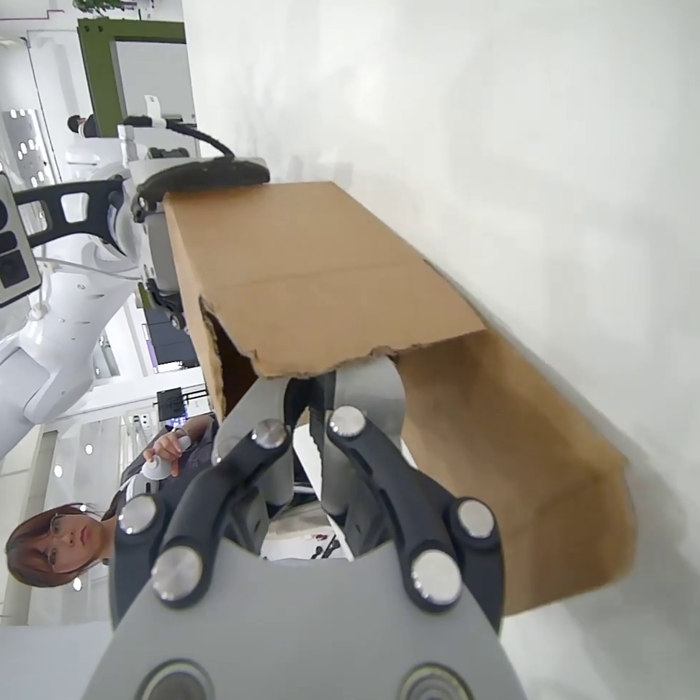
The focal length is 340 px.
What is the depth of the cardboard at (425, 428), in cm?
10.9
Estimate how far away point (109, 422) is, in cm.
585.7
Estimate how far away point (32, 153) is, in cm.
542.9
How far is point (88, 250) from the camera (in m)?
0.283
